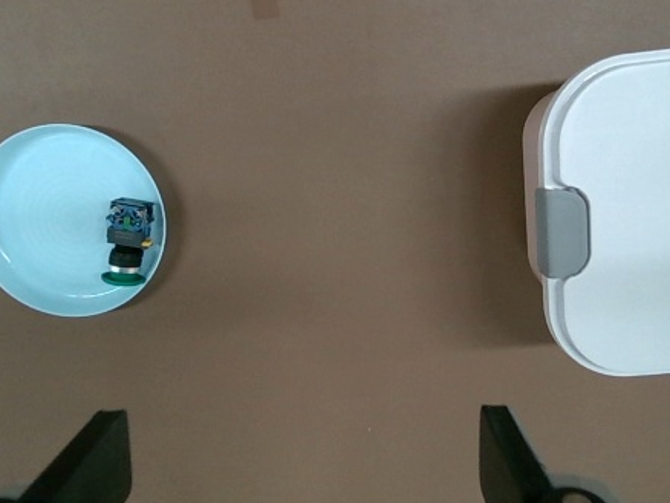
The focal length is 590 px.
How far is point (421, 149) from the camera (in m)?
0.559
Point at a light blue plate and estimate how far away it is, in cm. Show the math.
Location: (43, 188)
Endpoints: (67, 126), (67, 315)
Size in pixels = 315 - 126 = 189 px
Real size ≈ 18.2 cm
Distance from the camera = focal length · real size / size in pixels = 590 · 18.2 / 189 = 56.8 cm
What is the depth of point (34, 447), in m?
0.607
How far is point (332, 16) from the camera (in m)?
0.538
